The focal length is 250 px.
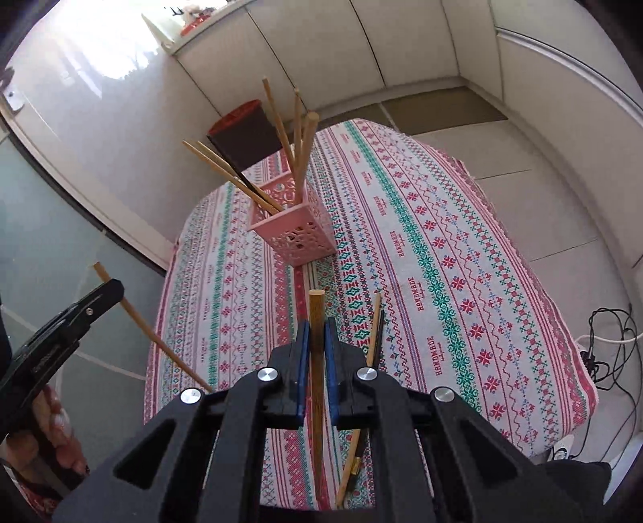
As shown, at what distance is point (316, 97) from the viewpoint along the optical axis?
0.983 meters

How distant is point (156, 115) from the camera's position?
2.056ft

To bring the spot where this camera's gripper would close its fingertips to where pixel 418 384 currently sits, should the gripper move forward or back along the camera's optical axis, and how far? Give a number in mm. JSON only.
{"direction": "forward", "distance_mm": 77}

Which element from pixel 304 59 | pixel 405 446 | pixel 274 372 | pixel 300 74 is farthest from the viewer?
pixel 300 74

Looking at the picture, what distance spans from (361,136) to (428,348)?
40.7 centimetres

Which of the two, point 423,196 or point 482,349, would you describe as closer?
point 482,349

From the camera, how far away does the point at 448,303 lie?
232mm

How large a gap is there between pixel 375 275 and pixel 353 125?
0.361 meters

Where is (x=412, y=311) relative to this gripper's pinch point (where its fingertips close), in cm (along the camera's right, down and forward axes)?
(9.9, 1.2, 11.7)

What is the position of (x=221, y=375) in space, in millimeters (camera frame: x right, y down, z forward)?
(-132, 151, 300)

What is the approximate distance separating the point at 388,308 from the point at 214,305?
270 millimetres

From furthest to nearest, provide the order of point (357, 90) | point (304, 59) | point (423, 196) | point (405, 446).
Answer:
point (357, 90) > point (304, 59) > point (423, 196) > point (405, 446)

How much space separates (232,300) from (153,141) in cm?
67.8

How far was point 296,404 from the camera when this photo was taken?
70mm

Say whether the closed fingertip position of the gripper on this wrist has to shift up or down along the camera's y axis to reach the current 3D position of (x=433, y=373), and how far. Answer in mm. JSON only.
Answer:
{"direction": "down", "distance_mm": 68}

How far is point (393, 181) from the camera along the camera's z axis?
352 mm

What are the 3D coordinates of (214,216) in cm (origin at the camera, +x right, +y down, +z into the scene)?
(-23.1, -11.2, 51.9)

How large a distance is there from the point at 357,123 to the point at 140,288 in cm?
60.0

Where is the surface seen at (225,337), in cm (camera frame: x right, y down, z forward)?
(-13.3, 10.3, 33.1)

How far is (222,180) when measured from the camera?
3.190 feet

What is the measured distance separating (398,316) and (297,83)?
1124 mm

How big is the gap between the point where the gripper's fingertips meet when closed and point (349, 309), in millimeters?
152

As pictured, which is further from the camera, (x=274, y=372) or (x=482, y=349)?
(x=482, y=349)

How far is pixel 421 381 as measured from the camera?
0.675 feet

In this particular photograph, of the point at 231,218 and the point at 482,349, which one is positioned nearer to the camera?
the point at 482,349

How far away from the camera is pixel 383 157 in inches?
15.49

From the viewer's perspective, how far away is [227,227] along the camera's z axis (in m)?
0.474
